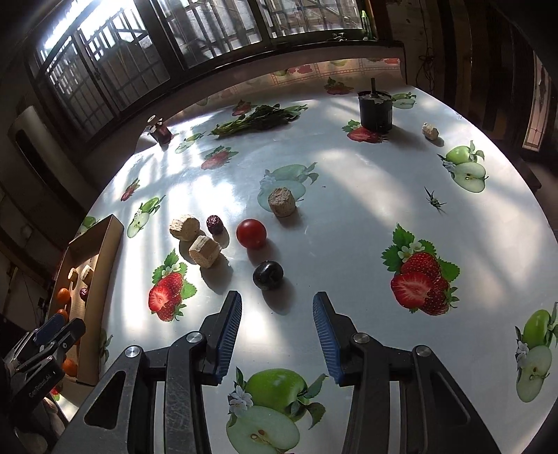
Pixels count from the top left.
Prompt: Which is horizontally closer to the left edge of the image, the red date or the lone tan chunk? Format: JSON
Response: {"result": "the red date"}

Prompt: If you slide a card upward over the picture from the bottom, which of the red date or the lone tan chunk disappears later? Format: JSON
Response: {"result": "the lone tan chunk"}

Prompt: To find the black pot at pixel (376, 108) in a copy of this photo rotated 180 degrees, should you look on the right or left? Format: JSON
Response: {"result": "left"}

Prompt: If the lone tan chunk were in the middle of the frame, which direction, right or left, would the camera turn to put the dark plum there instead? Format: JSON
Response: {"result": "left"}

